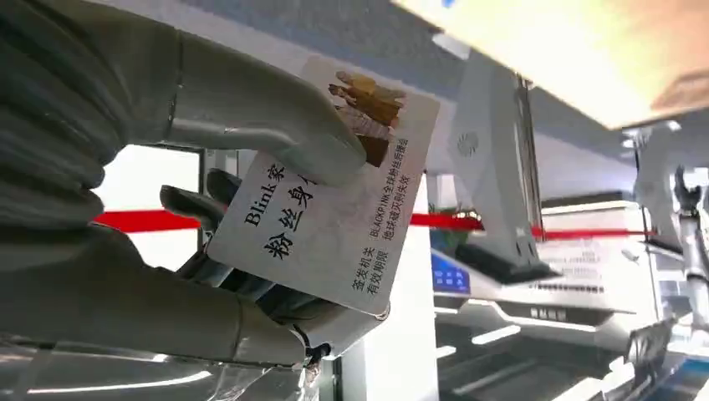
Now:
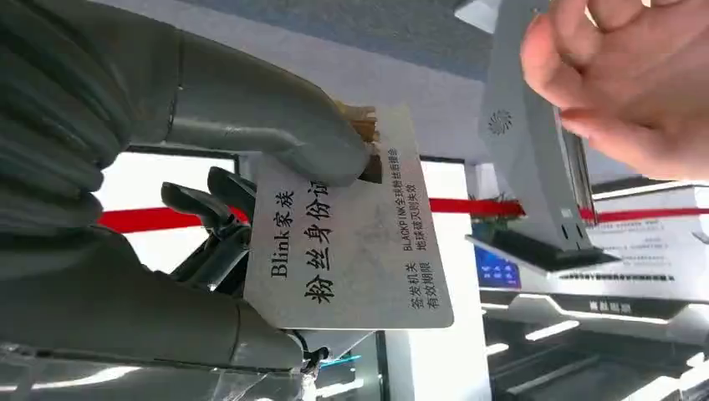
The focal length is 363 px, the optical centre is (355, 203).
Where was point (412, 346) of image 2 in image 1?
[366, 347]
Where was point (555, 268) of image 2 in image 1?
[509, 282]
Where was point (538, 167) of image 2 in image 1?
[499, 189]
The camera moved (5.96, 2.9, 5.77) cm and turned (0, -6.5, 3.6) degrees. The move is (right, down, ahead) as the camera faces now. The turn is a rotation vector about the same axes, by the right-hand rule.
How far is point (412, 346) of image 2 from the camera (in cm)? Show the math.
In image 1: (366, 347)
Lens distortion: small
With the camera's turn undone = (366, 347) rotated by (0, 6.5, -3.6) degrees = (417, 346)
Shift in x = 417 − 412 = 5 px, too small to triangulate
Depth by eye ≈ 332.5 cm
